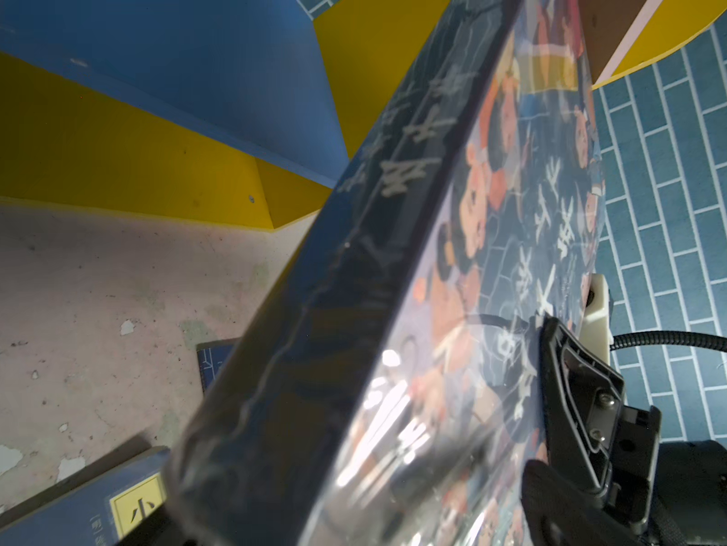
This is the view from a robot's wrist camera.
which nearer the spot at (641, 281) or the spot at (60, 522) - The spot at (60, 522)
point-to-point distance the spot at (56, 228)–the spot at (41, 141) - 5.7cm
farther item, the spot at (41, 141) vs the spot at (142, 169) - The spot at (142, 169)
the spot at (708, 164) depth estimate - 54.0cm
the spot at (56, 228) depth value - 22.9cm
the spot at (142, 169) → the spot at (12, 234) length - 10.7cm
